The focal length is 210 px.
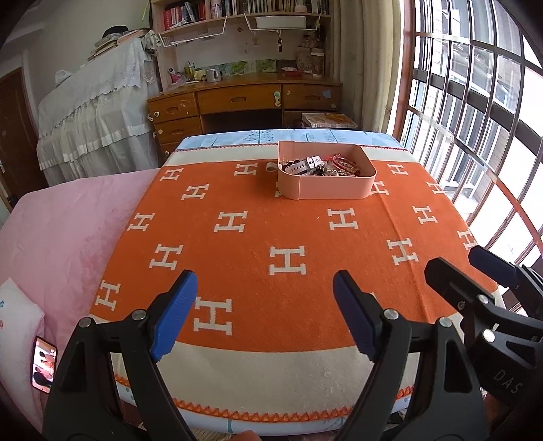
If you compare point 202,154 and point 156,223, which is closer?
point 156,223

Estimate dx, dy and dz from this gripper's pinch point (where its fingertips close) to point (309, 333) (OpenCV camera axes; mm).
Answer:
(47, 95, 65)

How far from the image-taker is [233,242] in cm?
29.3

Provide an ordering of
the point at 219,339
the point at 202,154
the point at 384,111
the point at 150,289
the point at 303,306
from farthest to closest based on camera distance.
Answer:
the point at 384,111 → the point at 202,154 → the point at 150,289 → the point at 303,306 → the point at 219,339

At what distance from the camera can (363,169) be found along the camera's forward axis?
37.6 centimetres

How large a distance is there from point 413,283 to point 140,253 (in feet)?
1.32

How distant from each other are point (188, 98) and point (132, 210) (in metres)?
0.85

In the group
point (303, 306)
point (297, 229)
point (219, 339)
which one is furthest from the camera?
point (297, 229)

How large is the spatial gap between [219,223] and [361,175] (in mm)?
286

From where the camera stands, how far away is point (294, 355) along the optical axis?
0.18 metres

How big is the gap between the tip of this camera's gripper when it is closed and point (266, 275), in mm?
128

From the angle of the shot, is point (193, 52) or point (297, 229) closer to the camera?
point (297, 229)

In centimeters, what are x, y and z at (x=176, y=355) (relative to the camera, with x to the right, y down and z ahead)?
(-10.0, 15.8, 17.8)

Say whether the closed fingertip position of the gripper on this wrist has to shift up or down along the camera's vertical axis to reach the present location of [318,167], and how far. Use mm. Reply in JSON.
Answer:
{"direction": "up", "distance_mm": 119}

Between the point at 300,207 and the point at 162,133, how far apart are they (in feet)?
4.13

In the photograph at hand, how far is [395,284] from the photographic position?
0.22 metres

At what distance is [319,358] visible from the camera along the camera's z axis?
173mm

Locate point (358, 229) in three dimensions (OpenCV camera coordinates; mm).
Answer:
(140, 24, 295)

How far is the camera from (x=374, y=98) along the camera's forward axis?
2.162ft

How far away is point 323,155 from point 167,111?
112.7 cm

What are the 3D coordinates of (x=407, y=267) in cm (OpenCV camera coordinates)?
(19.8, 7.5, 23.7)

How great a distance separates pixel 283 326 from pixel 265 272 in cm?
7.4

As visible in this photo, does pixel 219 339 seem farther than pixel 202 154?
No

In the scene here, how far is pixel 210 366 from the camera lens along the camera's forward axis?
171 millimetres

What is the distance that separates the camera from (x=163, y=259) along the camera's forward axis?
276 mm

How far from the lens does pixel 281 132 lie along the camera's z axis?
0.57 m

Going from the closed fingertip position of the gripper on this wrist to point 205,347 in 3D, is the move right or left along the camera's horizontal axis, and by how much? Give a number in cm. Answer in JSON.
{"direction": "left", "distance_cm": 6.6}
